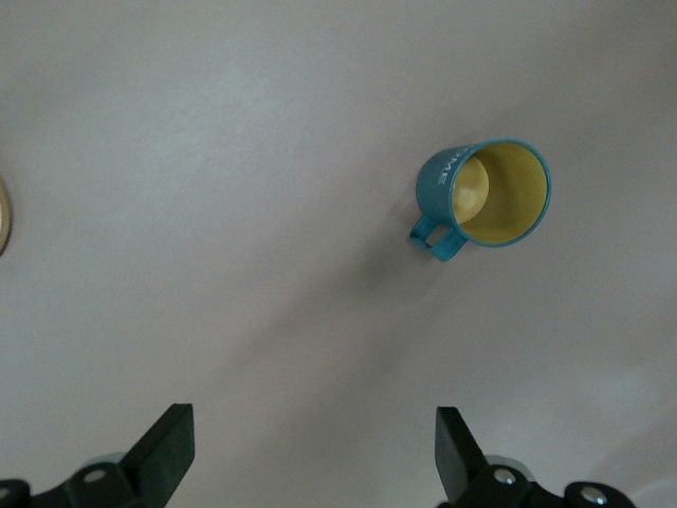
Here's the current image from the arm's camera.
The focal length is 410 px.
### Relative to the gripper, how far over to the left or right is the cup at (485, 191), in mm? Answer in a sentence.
The TCP must translate sideways to align with the cup at (485, 191), by 151 mm to the right.

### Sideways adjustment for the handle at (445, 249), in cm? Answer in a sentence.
Relative to the jaws, the side-to-side position of the handle at (445, 249) is 9.4 cm to the right.

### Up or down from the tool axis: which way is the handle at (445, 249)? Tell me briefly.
The gripper should go up.

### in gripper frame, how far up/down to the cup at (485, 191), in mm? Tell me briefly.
Go 107 mm up.

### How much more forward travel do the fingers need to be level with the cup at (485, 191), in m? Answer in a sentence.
To be level with the cup at (485, 191), the gripper must still advance 0.251 m.

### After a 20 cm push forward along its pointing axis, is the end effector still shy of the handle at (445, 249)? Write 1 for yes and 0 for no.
0

